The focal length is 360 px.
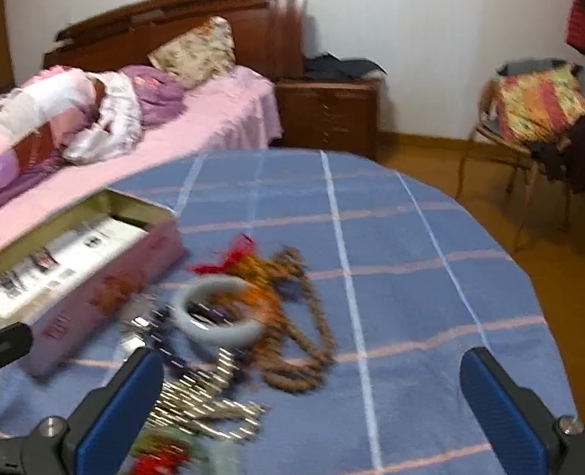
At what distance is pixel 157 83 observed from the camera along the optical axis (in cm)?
128.4

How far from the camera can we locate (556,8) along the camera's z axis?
1.372m

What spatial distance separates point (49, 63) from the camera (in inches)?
79.71

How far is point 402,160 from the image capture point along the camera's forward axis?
1.938m

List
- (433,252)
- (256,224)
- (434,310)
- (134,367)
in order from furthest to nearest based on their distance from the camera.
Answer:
(256,224)
(433,252)
(434,310)
(134,367)

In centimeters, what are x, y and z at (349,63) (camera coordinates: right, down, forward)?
(31.2, -98.1, 182.9)

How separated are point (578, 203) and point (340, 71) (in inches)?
60.08

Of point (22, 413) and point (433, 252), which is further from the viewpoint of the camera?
point (433, 252)

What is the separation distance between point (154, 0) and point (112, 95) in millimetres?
1173

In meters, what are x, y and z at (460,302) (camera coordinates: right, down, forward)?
(0.133, 0.051, 0.259)

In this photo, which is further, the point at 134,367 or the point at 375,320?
the point at 375,320

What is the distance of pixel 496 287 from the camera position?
265mm

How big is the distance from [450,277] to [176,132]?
114.5 cm

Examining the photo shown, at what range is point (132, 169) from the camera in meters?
0.945

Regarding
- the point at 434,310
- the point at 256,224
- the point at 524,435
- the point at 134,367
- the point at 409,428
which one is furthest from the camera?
the point at 256,224

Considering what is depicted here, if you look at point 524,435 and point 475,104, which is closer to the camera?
point 524,435

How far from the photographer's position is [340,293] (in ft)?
0.948

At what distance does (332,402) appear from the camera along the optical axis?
20.7 centimetres

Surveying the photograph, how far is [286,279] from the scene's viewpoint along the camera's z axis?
0.914 feet

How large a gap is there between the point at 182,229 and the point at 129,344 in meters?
0.162

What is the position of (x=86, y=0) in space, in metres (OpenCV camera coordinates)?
(-1.545, -1.763, 1.891)

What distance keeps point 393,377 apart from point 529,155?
1.210 metres

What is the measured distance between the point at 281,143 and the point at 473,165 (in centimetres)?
113.0
